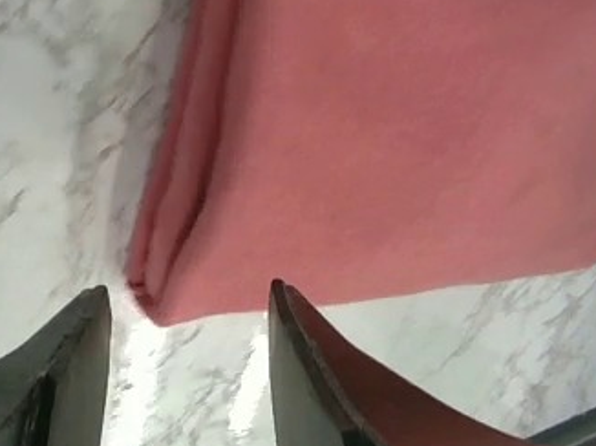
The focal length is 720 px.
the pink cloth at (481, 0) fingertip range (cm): 12
